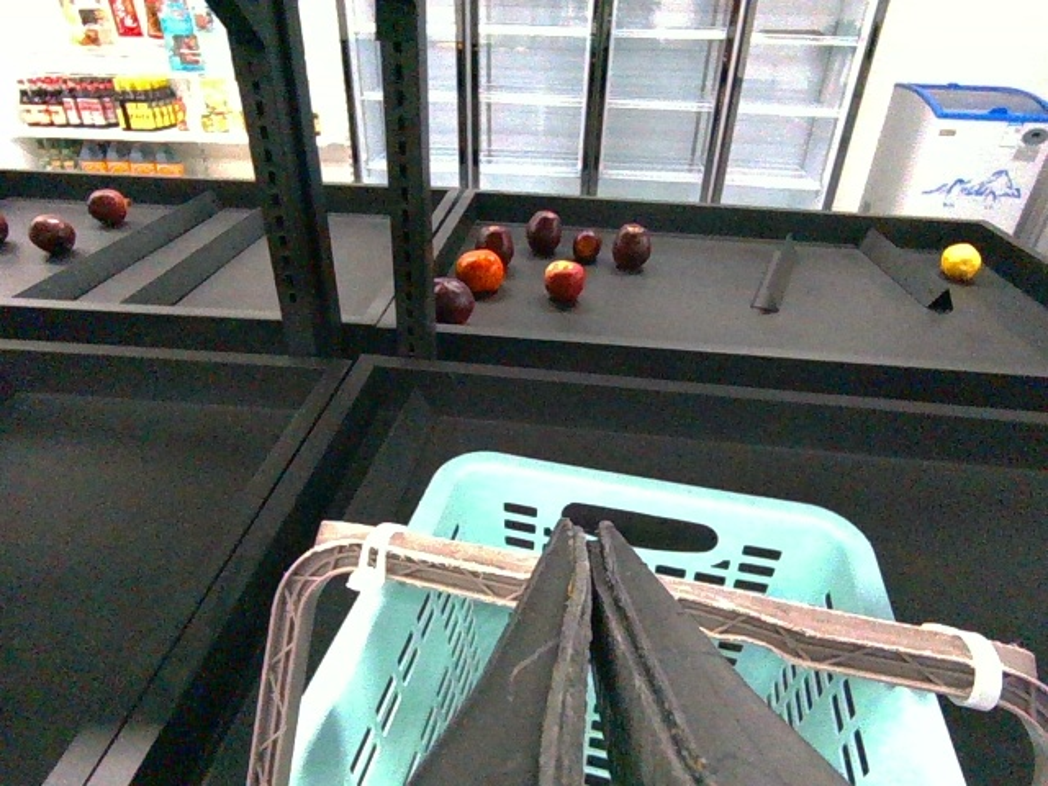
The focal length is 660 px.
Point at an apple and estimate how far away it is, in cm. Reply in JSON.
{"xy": [565, 277], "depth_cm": 118.9}
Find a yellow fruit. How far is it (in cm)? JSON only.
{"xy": [962, 261], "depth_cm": 134.6}
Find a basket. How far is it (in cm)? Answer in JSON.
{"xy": [405, 659], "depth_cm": 37.4}
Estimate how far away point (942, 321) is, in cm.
119.1
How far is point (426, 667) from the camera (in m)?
0.405
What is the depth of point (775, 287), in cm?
129.2
